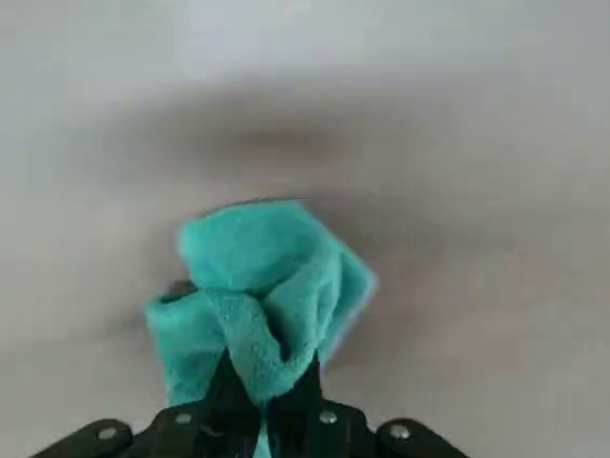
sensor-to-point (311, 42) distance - 0.149 m
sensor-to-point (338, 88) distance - 0.156 m
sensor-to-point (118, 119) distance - 0.154 m
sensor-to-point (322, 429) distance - 0.096 m
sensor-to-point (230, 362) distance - 0.128 m
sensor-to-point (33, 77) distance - 0.147 m
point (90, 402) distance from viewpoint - 0.200 m
